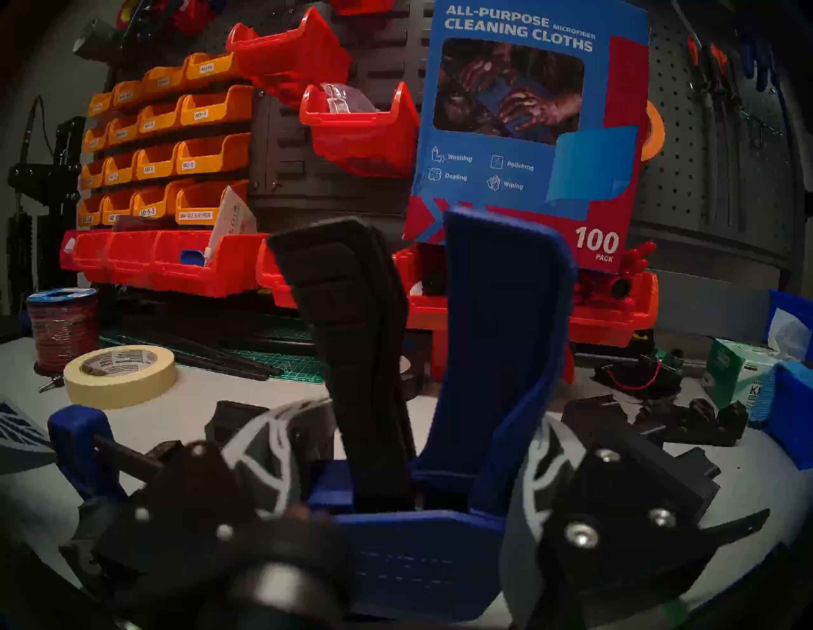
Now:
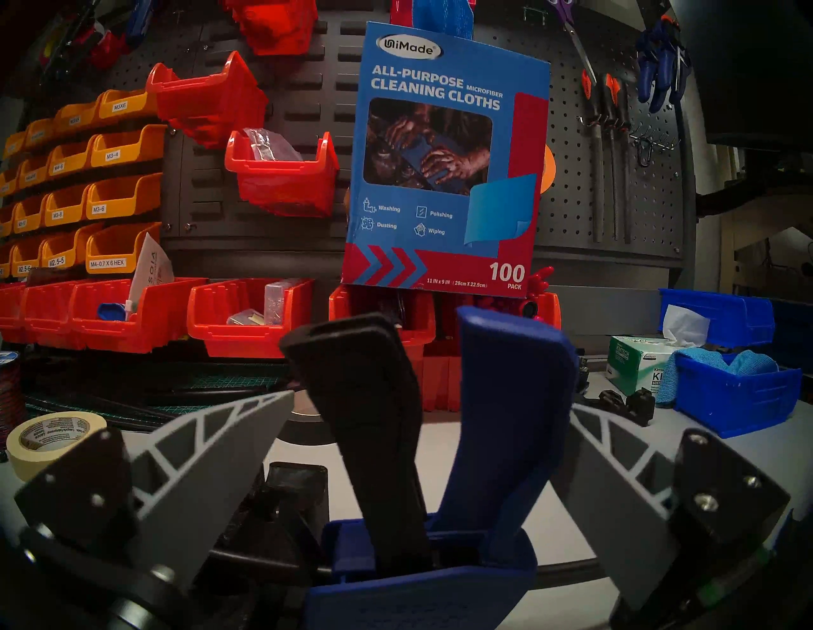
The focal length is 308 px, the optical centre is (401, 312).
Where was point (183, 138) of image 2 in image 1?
[270, 99]
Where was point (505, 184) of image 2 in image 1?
[599, 134]
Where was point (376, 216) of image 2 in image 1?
[445, 166]
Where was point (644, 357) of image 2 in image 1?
[746, 366]
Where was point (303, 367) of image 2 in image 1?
moved
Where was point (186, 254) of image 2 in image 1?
[272, 213]
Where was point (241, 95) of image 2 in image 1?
[320, 51]
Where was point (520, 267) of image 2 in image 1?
[613, 235]
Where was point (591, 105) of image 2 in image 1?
[699, 72]
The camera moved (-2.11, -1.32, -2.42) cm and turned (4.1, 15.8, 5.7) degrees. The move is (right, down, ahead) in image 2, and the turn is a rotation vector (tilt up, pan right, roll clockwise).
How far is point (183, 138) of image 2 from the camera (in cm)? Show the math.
Match in image 1: (270, 99)
Lens distortion: too large to triangulate
Depth ≈ 41.9 cm
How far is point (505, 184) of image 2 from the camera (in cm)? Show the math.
Match in image 1: (599, 134)
Lens distortion: too large to triangulate
Depth ≈ 27.5 cm
